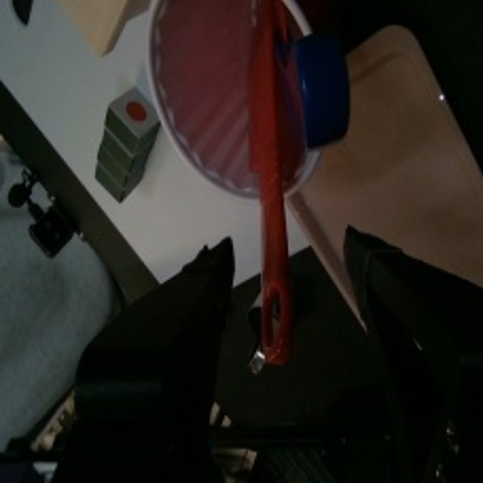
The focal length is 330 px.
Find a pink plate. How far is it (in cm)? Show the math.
Pixel: (414, 132)
Opposite edges: (310, 245), (478, 163)
Apparent span = √((478 − 310)² + (245 − 163)²) = 187 px
True span ≈ 15.2 cm
Distance = focal length × true span / apparent span = 330 × 15.2 / 187 = 26.8 cm
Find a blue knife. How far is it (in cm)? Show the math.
Pixel: (320, 81)
Opposite edges: (301, 92), (349, 85)
Apparent span = √((349 − 301)² + (92 − 85)²) = 49 px
True span ≈ 1.5 cm
Distance = focal length × true span / apparent span = 330 × 1.5 / 49 = 10.1 cm
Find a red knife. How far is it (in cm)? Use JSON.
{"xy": [276, 187], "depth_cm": 15.7}
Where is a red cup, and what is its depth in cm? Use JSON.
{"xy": [212, 58], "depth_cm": 21.8}
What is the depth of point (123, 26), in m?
0.189
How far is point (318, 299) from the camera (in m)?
0.374
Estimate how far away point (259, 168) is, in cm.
19.0
